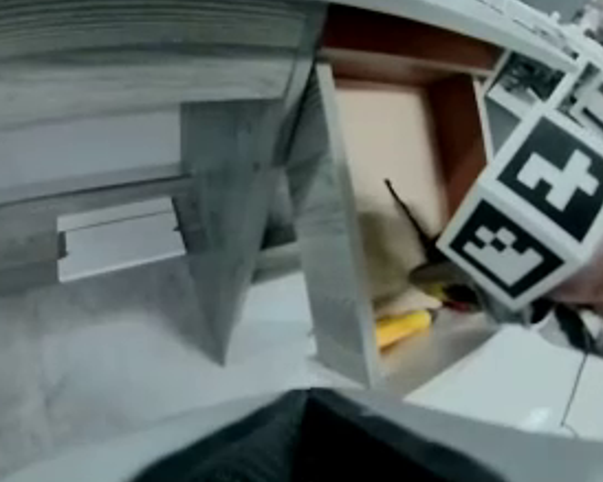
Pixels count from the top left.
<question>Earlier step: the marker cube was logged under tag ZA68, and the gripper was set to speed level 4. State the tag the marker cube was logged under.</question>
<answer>The marker cube was logged under tag ZA68.</answer>
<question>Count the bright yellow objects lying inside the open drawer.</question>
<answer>There is one bright yellow object in the drawer.</answer>
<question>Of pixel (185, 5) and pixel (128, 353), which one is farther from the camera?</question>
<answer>pixel (128, 353)</answer>
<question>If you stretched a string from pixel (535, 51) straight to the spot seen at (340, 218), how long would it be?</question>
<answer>19.5 centimetres</answer>
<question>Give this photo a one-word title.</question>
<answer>Drawer</answer>
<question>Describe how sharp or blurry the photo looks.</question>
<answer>The photo looks soft and somewhat blurry, with little fine detail.</answer>
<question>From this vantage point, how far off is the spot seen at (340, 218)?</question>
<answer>20.9 centimetres</answer>
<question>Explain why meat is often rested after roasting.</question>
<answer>Resting lets the juices settle back into the meat, so less is lost when it is carved.</answer>
